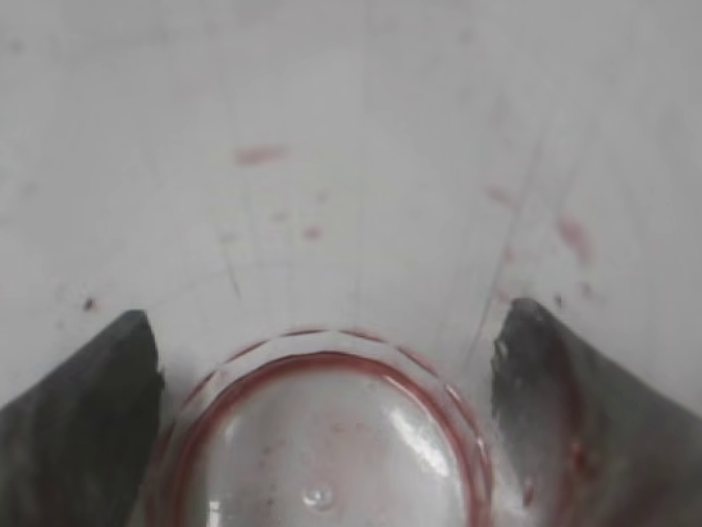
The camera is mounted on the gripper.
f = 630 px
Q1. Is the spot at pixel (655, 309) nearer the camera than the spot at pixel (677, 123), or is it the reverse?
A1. the spot at pixel (655, 309)

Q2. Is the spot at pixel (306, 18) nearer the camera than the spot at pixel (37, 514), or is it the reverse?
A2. the spot at pixel (37, 514)

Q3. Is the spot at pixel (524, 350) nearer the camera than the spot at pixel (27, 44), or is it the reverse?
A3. the spot at pixel (524, 350)

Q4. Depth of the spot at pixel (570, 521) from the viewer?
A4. ~9.8 centimetres

